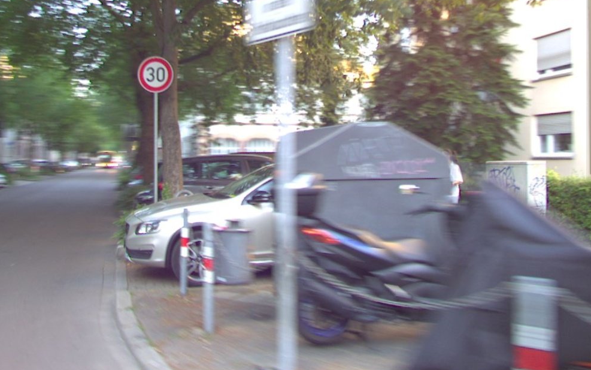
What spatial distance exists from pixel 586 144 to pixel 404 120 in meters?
6.06

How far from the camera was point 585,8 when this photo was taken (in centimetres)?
2034

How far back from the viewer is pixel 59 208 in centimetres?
2077

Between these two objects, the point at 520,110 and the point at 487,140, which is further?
the point at 520,110

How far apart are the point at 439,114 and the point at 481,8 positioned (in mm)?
10636

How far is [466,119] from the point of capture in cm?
2237

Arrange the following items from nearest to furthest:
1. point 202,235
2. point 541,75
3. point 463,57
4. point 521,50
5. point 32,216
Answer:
point 202,235
point 32,216
point 521,50
point 463,57
point 541,75

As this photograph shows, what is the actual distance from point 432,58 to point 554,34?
5.25 m

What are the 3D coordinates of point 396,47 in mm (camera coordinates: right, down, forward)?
(3529, -4757, 21375)

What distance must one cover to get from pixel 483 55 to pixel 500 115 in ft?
6.66

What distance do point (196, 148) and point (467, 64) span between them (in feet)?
115

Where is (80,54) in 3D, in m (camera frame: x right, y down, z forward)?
(-9.05, -5.32, 24.14)

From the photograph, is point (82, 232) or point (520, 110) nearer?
point (82, 232)

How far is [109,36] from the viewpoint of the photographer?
20.2 m

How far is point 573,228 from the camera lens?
2935 mm

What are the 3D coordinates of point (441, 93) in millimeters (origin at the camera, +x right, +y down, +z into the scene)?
(4664, -2903, 19729)

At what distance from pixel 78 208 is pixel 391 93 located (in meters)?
11.8

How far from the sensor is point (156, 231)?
722cm

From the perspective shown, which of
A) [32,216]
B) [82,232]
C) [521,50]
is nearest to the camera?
[82,232]

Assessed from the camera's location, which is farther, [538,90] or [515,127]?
[538,90]

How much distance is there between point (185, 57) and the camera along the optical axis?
21.2m

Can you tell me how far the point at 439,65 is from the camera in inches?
764

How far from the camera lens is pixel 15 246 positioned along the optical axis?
1115cm
